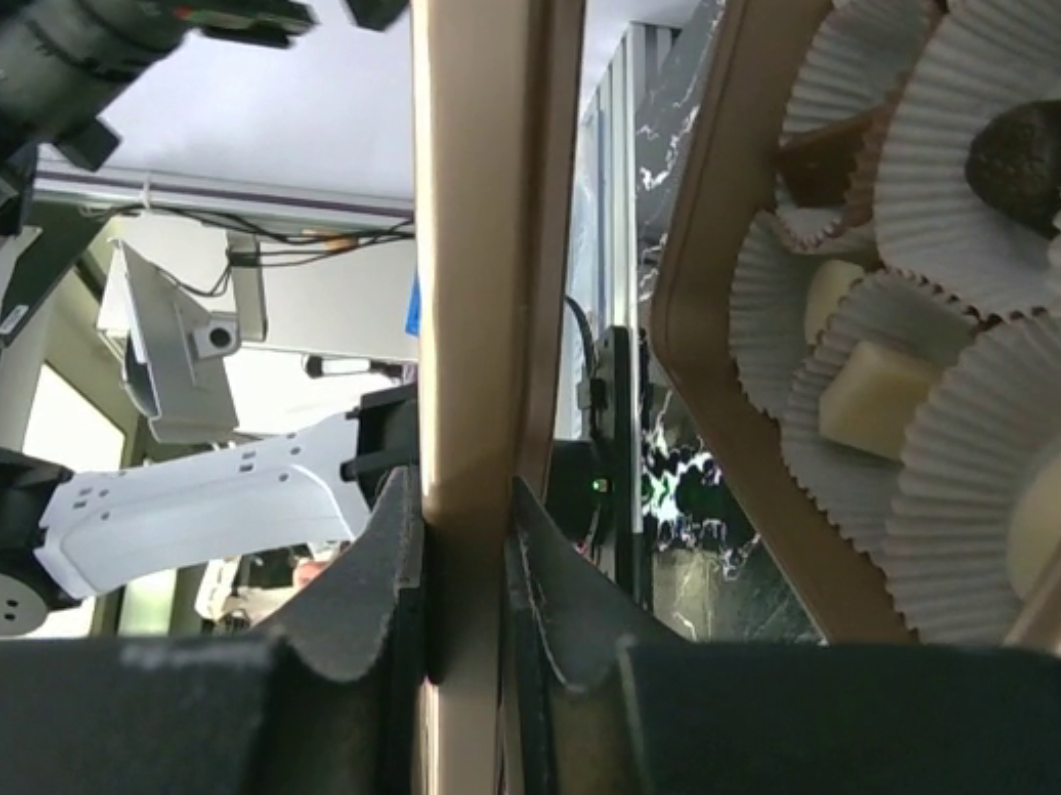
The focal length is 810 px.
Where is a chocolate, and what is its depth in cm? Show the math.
Position in the image: (1019, 158)
Endpoints: (1006, 215), (1036, 102)
Span in pixels = √((1036 − 1006)² + (215 − 102)²) = 117 px
Actual span ≈ 2.5 cm
Depth = focal length × actual span ÷ span in pixels = 810 × 2.5 ÷ 117 = 17.3 cm
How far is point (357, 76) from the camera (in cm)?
61.2
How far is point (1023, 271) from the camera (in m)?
0.179
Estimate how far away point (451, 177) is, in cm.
8.8
